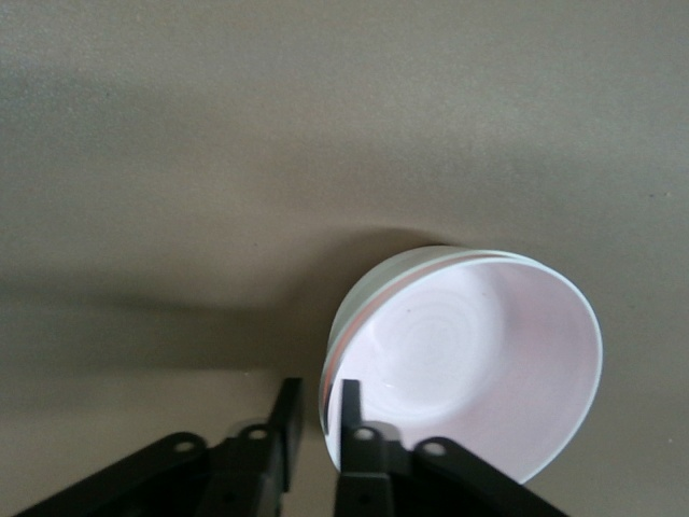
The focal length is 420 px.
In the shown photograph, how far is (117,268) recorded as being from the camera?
0.170 meters

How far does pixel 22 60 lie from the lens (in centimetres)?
14.3

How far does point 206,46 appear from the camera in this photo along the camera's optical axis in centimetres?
15.2

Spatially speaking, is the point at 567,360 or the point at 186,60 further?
the point at 567,360

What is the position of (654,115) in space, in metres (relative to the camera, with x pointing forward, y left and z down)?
(0.196, -0.145, -0.070)

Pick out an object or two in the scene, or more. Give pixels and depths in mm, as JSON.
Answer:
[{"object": "pink bowl", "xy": [473, 355], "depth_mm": 203}, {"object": "white bowl", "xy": [355, 306], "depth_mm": 167}]

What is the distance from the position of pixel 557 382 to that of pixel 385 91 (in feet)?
0.486

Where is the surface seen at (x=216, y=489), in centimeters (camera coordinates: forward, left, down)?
(8.8, 2.8, 4.8)

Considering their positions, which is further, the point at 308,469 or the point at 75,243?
the point at 308,469

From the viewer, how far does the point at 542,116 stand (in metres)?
0.185

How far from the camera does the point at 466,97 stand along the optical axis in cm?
17.6

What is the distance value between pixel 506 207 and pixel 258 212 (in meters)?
0.114

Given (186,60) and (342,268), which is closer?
(186,60)

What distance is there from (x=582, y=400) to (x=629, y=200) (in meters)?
0.102

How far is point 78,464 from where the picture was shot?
0.634 feet

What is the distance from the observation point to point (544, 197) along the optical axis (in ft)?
0.648

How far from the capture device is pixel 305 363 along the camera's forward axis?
19.9 centimetres

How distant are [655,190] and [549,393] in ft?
0.383
